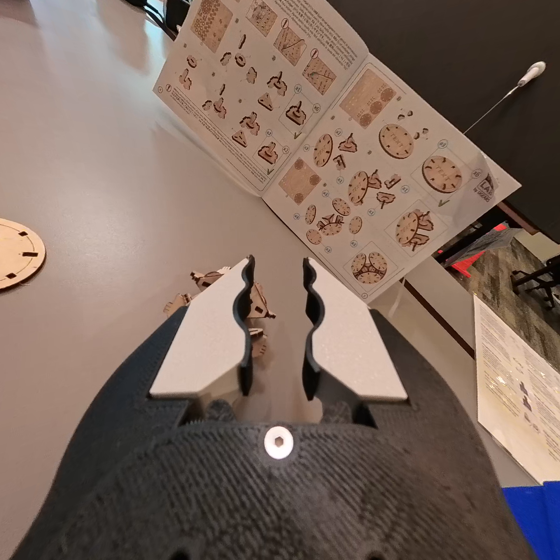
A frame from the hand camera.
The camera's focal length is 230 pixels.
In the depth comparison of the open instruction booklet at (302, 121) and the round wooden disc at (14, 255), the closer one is the round wooden disc.
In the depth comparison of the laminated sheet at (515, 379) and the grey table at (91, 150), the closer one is the grey table.
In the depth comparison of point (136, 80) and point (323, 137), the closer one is point (323, 137).
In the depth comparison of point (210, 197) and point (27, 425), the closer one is point (27, 425).
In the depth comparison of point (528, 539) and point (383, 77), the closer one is point (528, 539).
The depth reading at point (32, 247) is 0.141 meters.
